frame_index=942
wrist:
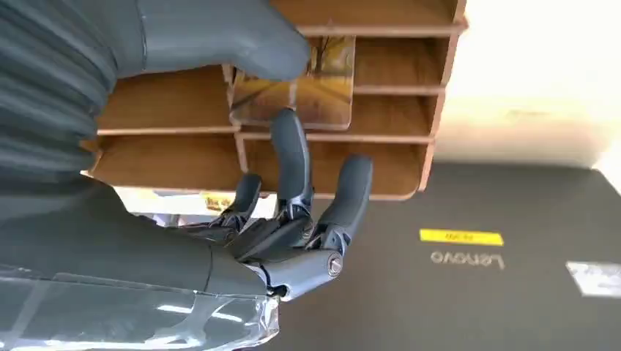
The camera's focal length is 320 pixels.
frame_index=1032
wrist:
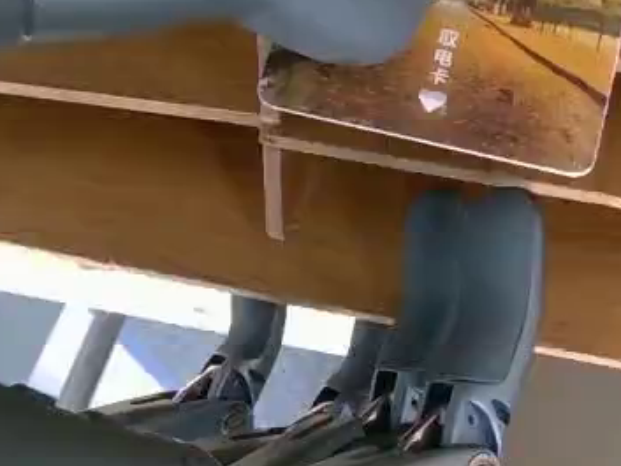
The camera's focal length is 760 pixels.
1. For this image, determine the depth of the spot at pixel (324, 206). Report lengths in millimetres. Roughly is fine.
178 mm
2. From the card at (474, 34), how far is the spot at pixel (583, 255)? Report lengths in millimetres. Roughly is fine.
68 mm
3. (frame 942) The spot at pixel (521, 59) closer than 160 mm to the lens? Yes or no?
No
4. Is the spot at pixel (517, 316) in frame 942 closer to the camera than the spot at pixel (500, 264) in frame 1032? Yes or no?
No
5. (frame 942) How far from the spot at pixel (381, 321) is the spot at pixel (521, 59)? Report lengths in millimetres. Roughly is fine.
234 mm
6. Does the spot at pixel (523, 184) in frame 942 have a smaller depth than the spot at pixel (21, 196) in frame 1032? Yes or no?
No
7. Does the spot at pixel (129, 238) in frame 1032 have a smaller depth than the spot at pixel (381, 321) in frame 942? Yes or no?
Yes
